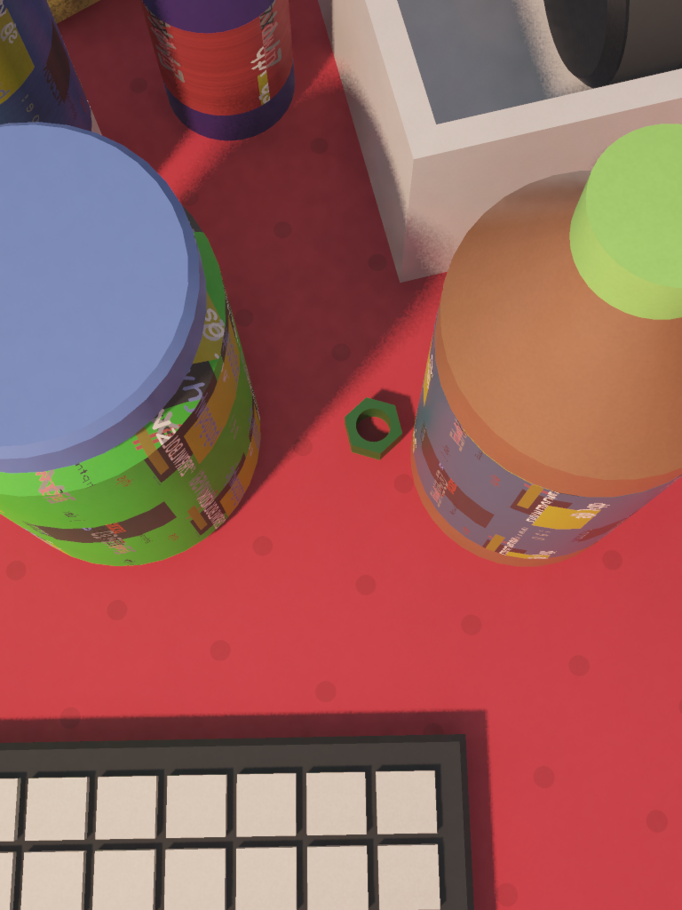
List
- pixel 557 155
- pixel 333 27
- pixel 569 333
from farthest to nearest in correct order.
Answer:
pixel 333 27 → pixel 557 155 → pixel 569 333

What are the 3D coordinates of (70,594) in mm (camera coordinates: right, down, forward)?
(-82, 42, 312)

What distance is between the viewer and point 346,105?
355mm

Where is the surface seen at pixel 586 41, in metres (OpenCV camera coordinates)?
(0.077, -0.130, 0.324)

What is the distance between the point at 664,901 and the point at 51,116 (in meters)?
0.27

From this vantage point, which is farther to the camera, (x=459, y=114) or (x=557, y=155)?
(x=459, y=114)

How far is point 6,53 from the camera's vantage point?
0.810 feet

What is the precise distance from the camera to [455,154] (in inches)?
10.55

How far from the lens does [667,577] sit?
312 millimetres

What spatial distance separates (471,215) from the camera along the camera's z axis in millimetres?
304

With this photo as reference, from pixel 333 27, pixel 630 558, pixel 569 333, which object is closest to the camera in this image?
pixel 569 333

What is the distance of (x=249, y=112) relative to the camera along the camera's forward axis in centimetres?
33.8

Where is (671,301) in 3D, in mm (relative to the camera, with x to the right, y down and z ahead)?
(55, -25, 171)

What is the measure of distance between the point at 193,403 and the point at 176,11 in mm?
134

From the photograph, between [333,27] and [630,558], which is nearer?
[630,558]

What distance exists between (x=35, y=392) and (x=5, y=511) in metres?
0.05

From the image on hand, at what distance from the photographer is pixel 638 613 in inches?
12.16

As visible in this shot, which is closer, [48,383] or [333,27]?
[48,383]

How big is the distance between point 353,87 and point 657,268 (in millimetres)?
196

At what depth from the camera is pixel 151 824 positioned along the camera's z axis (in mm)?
278

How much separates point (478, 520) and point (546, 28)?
7.46 inches

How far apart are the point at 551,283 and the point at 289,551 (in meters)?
0.15

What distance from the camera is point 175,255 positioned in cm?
21.0
